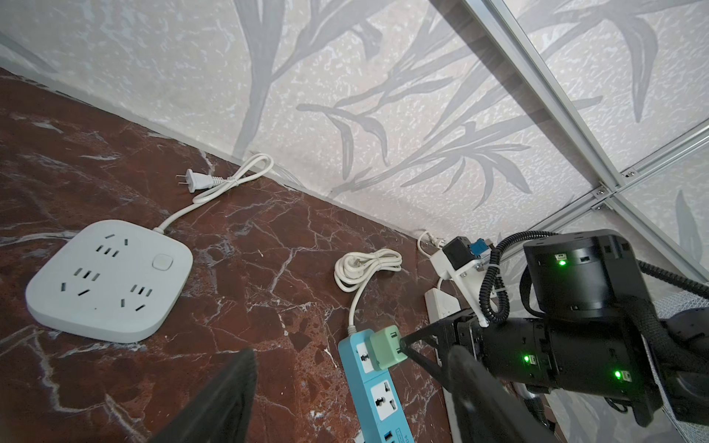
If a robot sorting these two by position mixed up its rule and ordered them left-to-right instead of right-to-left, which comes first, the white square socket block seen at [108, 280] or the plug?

The white square socket block.

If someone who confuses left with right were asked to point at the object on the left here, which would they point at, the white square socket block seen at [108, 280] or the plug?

The plug.

